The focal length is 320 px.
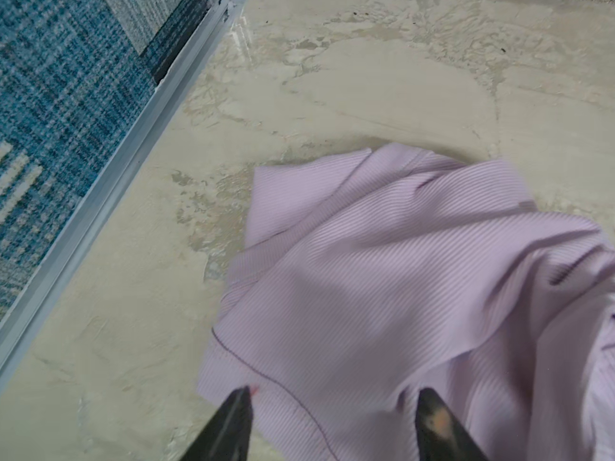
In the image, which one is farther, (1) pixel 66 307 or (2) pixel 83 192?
(2) pixel 83 192

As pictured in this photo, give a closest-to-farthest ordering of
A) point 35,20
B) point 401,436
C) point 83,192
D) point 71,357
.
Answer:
point 401,436, point 71,357, point 35,20, point 83,192

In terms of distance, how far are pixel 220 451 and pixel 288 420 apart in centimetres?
11.3

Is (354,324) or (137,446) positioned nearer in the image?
(354,324)

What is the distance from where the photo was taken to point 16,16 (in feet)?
0.777

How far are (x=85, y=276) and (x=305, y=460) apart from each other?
17.8 centimetres

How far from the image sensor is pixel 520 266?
0.423ft

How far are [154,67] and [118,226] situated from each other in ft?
0.672

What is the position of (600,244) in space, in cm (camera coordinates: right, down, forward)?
(13.5, 0.6, 13.6)

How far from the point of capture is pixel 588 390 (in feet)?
0.297

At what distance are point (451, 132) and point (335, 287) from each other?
0.165 metres

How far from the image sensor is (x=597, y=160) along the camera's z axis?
213 millimetres

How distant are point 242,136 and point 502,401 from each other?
0.234 metres

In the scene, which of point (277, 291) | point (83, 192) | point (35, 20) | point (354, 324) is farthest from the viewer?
point (83, 192)

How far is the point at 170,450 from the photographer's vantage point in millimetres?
178

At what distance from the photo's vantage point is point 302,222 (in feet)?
0.617

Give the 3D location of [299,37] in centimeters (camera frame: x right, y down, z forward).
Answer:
(-0.6, -17.3, 30.6)

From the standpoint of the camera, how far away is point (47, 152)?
27.8 centimetres

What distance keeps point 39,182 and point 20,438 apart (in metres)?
0.178

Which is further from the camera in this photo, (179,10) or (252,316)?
(179,10)

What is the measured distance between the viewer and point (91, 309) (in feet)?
0.714

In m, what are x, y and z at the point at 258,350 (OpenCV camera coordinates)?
(-0.025, 0.059, 0.173)

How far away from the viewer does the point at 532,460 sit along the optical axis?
0.097 metres
